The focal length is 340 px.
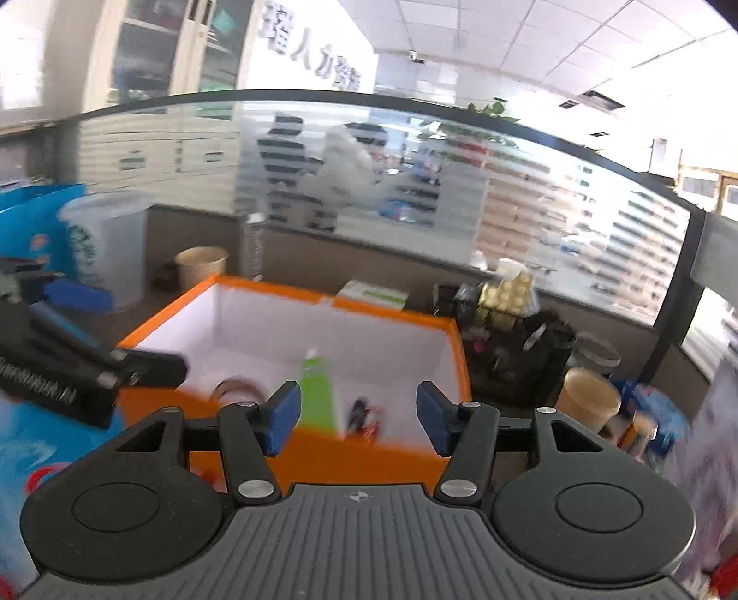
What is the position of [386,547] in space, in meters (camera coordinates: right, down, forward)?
(0.005, 0.036, 0.042)

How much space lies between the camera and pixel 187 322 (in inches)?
13.47

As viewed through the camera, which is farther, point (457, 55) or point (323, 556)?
point (457, 55)

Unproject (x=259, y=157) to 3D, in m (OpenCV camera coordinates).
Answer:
(-0.152, -0.236, 0.494)

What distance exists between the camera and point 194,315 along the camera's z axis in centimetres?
35.9

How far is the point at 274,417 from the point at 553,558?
0.077 meters

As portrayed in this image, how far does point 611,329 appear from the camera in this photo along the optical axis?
0.429 m

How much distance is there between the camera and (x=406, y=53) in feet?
12.484

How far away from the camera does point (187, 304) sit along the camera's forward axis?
339 millimetres

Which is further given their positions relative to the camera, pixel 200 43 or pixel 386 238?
pixel 200 43

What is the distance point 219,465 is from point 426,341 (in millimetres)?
250

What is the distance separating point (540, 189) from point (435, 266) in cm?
18.9

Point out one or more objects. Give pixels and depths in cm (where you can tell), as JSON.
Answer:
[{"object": "black mesh organiser", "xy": [512, 356]}, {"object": "green bottle", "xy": [316, 397], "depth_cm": 32.7}, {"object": "red packet", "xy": [374, 418], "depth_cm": 34.6}]

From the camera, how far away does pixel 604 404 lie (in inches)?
11.57

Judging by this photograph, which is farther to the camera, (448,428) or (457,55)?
(457,55)

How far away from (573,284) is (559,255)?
5.1cm

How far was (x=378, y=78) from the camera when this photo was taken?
419.0 centimetres

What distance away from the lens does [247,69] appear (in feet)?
4.014
